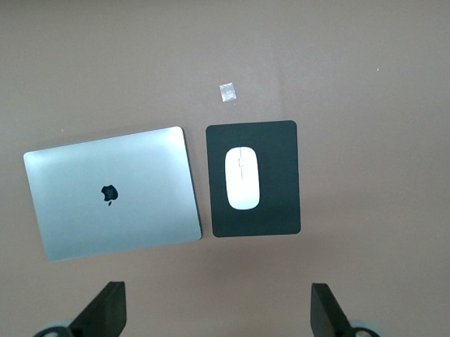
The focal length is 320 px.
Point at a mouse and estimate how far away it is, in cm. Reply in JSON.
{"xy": [242, 178], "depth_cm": 58.0}
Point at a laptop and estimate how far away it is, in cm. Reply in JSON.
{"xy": [116, 194], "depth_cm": 58.1}
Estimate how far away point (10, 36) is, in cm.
57.0
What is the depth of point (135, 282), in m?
0.61
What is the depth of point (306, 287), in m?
0.60
